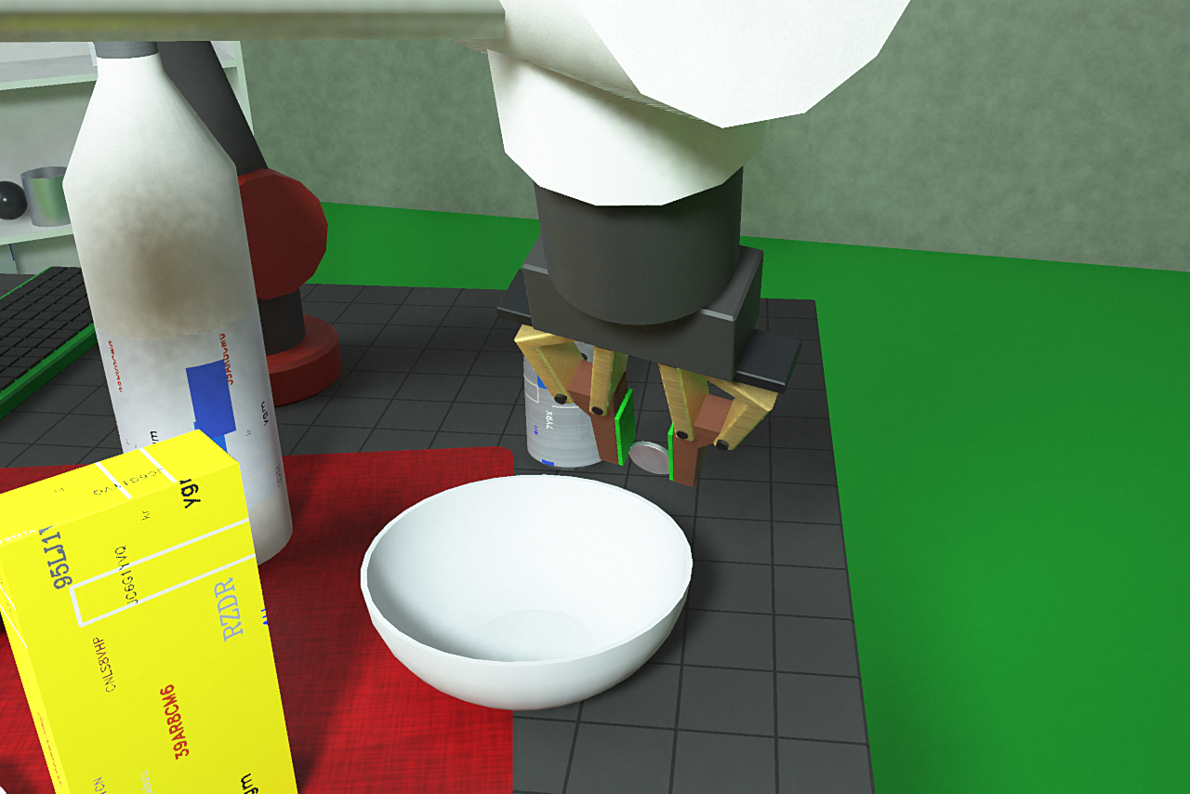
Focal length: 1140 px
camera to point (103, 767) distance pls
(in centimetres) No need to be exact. 45
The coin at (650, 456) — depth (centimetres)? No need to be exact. 45
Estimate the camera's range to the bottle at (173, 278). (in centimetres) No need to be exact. 60
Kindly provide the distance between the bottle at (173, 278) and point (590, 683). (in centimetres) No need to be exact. 30
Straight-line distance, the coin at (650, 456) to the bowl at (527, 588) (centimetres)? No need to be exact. 23
